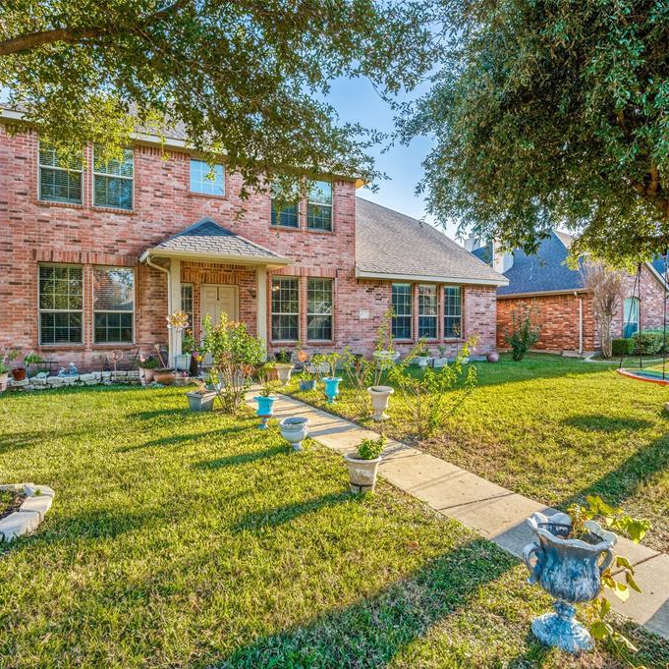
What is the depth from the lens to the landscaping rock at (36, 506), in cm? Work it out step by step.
Edges: (19, 507), (51, 507)
True size across the line of sight ≈ 26.2 cm
Size in pixels = 51 − 19 = 32 px
Focal length ≈ 430 px
Depth = focal length × true size / size in pixels = 430 × 26.2 / 32 = 352.1 cm
